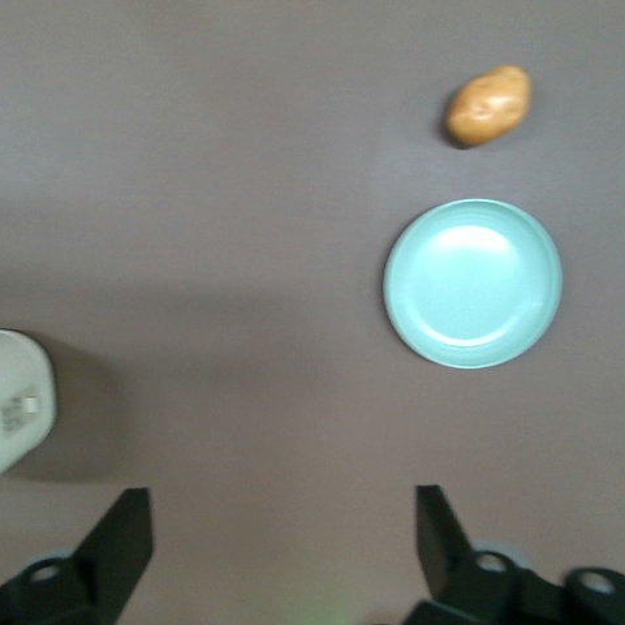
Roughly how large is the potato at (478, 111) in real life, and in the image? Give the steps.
True size ≈ 9.0 cm
Endpoints: (447, 127), (528, 86)
Apparent size = √((528 - 447)² + (127 - 86)²) = 91 px
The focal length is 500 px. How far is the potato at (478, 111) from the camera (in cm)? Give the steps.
Distance from the camera = focal length · true size / apparent size = 500 · 9.0 / 91 = 49.5 cm
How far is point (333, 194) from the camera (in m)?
0.586
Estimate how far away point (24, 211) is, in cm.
60.0
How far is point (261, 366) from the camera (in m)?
0.624
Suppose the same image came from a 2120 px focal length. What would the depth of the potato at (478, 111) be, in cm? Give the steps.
Distance from the camera = focal length · true size / apparent size = 2120 · 9.0 / 91 = 209.7 cm
